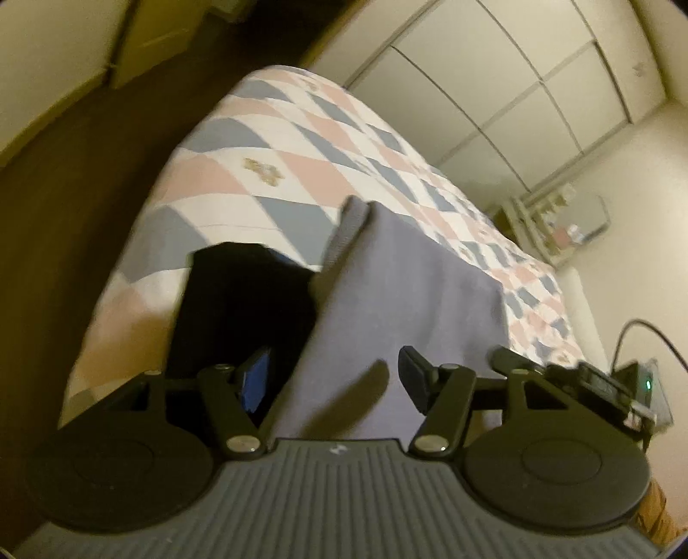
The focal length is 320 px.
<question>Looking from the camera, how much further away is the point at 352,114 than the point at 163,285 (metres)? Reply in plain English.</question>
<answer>About 0.6 meters.</answer>
